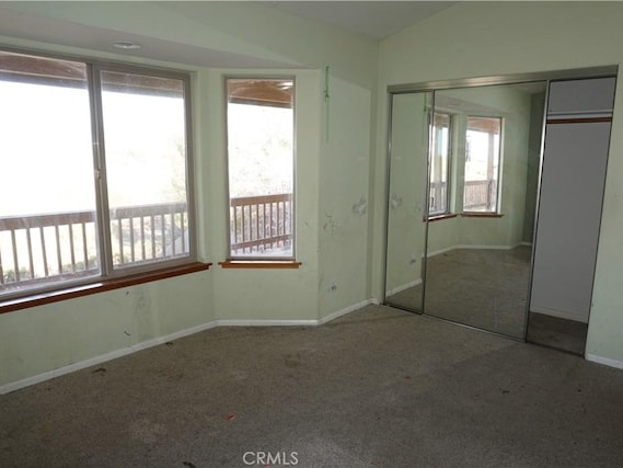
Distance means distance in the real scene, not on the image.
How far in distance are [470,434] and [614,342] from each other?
1518mm

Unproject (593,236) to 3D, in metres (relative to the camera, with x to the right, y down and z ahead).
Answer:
(2.32, 0.02, 3.71)

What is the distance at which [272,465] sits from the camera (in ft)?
7.22

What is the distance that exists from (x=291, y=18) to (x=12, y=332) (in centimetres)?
280

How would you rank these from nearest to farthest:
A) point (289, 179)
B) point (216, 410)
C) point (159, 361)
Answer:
1. point (216, 410)
2. point (159, 361)
3. point (289, 179)

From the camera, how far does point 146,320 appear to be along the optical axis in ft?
11.2

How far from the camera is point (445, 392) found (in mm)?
2847

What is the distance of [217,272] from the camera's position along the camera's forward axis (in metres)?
3.81

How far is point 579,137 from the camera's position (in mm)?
3644

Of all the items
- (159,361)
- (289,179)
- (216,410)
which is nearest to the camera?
(216,410)

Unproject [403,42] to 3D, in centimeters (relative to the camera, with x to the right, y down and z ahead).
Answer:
(80, -166, 393)

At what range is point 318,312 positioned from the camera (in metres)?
3.92

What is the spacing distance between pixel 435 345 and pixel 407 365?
1.45 feet

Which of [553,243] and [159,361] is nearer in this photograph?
[159,361]

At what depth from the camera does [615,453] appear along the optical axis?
228 cm

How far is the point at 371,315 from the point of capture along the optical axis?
13.7 ft

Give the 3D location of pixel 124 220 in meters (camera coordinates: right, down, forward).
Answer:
(-1.38, -0.10, 3.37)

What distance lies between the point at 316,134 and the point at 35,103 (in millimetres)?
1946

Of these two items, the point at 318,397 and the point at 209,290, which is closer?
the point at 318,397

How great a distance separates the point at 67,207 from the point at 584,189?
3916 millimetres

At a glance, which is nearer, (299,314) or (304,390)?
(304,390)

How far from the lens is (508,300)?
3.79m

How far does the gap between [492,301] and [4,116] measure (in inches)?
150
